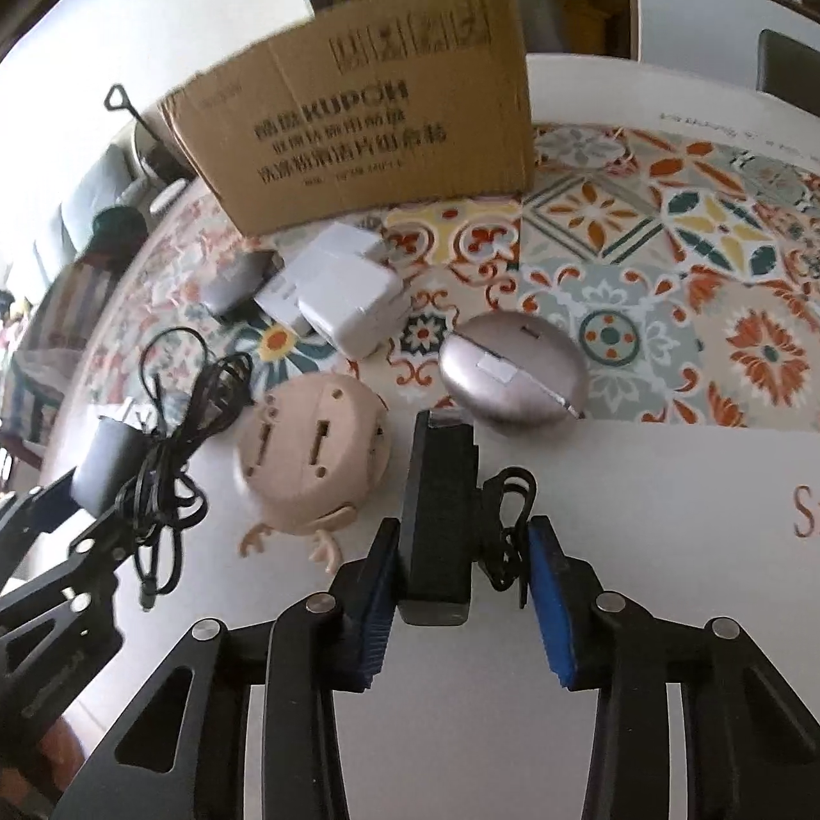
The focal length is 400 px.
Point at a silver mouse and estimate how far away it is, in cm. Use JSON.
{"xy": [509, 367], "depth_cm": 14.3}
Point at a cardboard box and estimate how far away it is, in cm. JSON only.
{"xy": [399, 96], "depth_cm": 15.9}
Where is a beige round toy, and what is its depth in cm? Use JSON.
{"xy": [314, 442], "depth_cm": 14.1}
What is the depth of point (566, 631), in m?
0.070
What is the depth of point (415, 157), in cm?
20.2
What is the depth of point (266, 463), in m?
0.139
